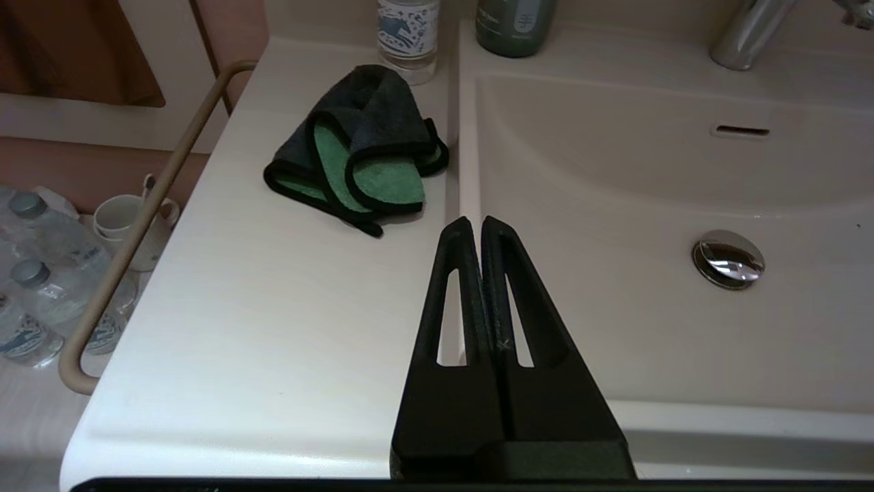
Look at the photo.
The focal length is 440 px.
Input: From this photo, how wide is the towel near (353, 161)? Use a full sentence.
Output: Side to side, the width of the towel near (353, 161) is about 12.7 cm.
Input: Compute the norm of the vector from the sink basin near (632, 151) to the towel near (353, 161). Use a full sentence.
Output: The real-world distance between the sink basin near (632, 151) and the towel near (353, 161) is approximately 31.1 cm.
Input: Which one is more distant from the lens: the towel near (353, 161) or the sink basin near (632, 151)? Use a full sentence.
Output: As for the towel near (353, 161) and the sink basin near (632, 151), the farther away is the sink basin.
